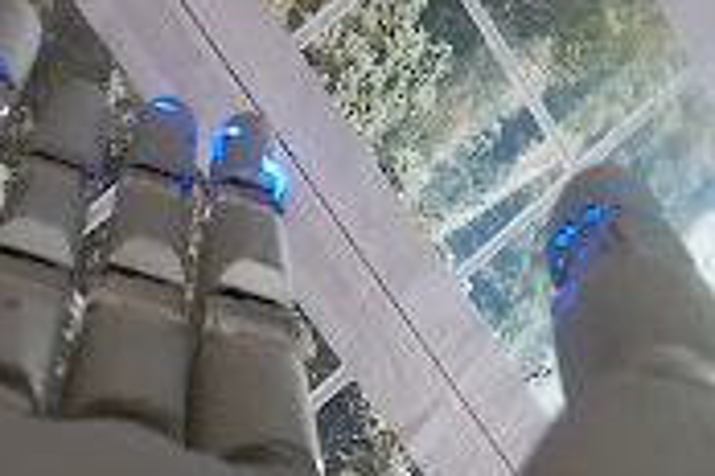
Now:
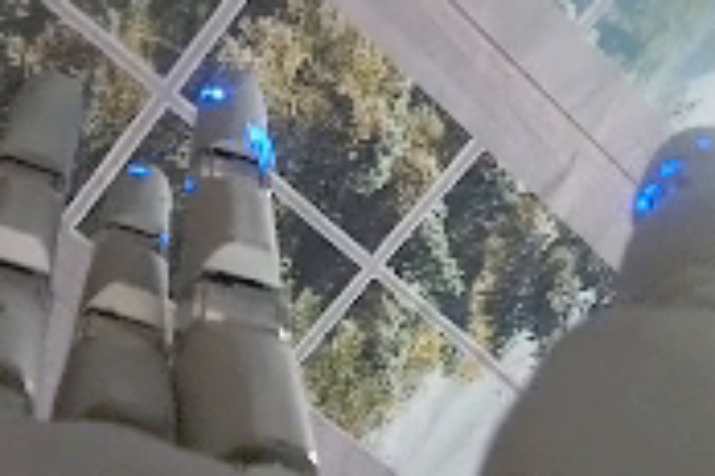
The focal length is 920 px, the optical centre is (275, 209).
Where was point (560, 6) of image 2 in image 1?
[441, 253]
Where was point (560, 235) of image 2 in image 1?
out of view
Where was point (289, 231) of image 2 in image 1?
hidden
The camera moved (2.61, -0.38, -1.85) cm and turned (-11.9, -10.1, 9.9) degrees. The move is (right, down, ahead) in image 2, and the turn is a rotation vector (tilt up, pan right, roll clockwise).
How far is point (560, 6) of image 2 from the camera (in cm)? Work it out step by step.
Same point in image 1: (441, 253)
Lens distortion: small, but non-square pixels can throw off triangulation
Depth ≈ 63.2 cm
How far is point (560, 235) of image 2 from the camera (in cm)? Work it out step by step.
Same point in image 1: out of view, so can't triangulate
Depth ≈ 68.9 cm
